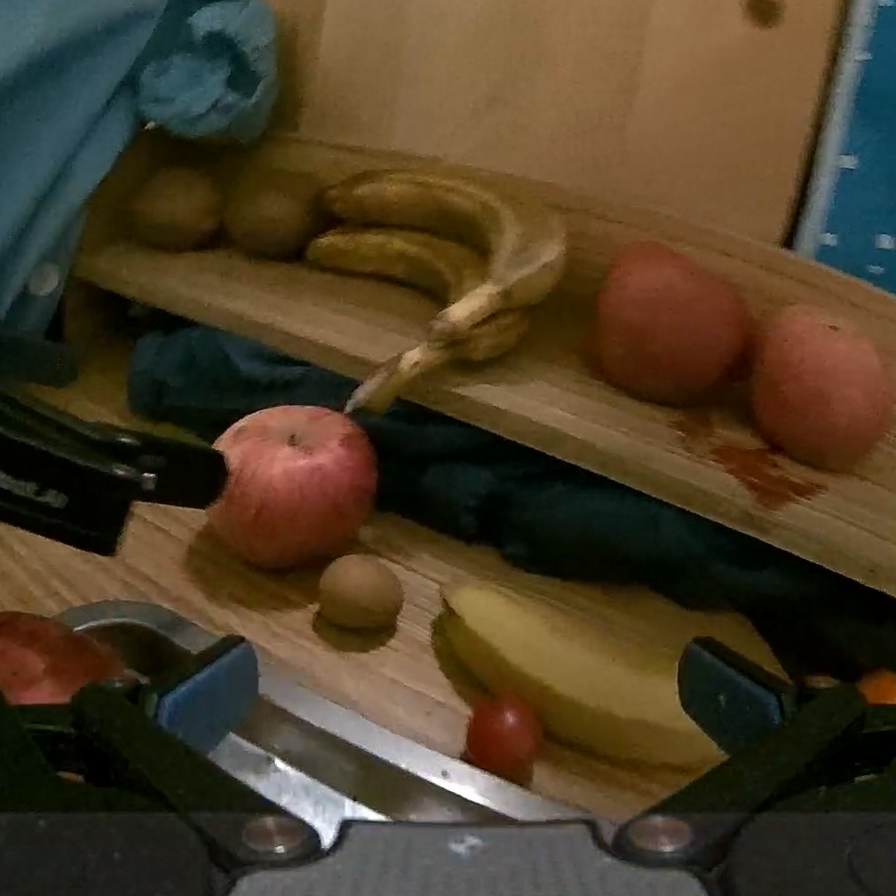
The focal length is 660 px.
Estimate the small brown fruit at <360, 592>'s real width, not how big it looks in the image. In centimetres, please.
Roughly 3 centimetres
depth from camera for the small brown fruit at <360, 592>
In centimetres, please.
Roughly 22 centimetres
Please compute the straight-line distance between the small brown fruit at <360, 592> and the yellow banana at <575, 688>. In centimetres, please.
Roughly 8 centimetres
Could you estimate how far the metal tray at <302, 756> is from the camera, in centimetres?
Roughly 18 centimetres
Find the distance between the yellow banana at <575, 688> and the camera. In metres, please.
Roughly 0.19 metres
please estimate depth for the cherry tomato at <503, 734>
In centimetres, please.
Roughly 18 centimetres
